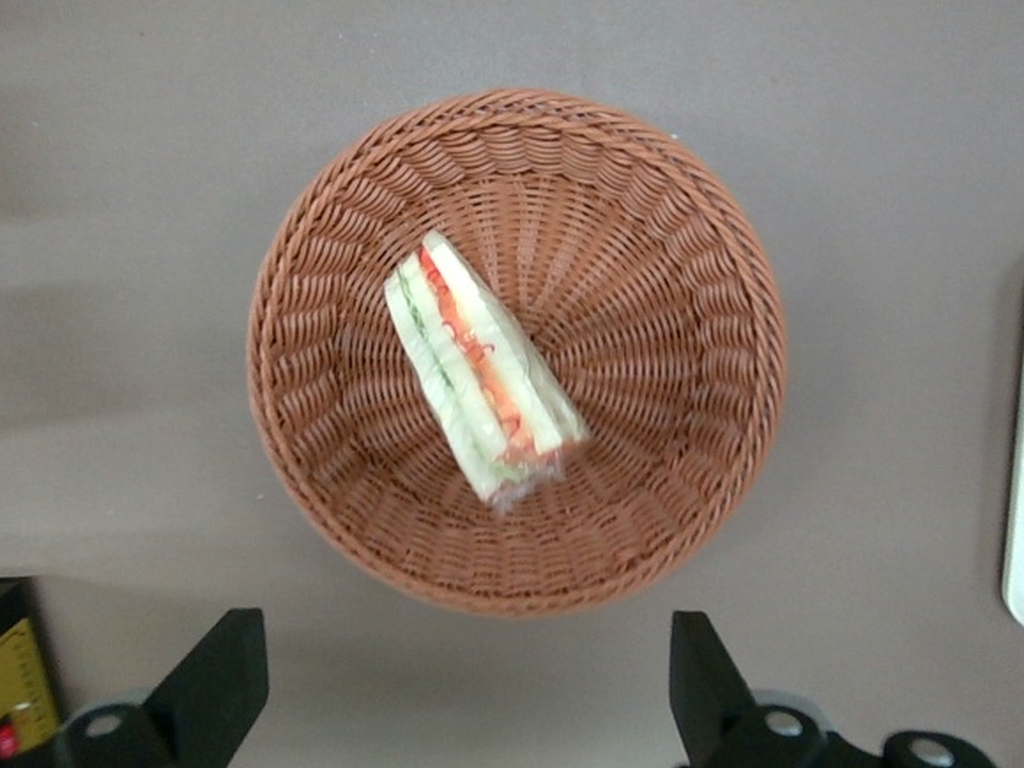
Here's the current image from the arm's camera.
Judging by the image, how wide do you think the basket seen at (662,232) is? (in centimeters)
Approx. 29.1 centimeters.

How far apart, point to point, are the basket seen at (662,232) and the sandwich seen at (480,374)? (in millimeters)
Approx. 143 millimeters.

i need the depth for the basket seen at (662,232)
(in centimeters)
Approx. 38.7 centimeters.

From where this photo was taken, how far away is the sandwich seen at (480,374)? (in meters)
Approx. 0.326 meters.

